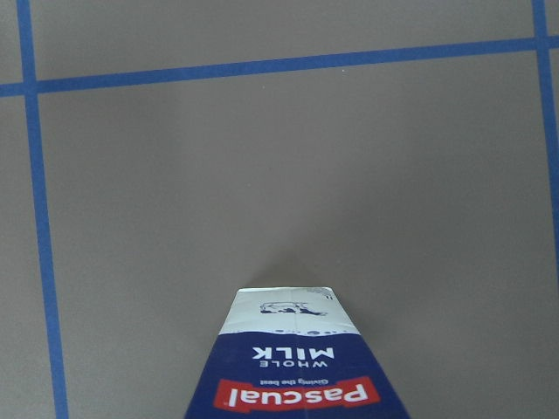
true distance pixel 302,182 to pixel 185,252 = 106 millimeters.
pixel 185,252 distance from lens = 316 millimeters.
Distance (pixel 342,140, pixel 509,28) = 158 millimeters.
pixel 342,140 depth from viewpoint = 316 millimeters.
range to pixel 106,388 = 317 millimeters.
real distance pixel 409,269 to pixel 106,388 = 254 millimeters.
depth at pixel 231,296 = 317 millimeters.
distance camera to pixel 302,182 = 316 millimeters.
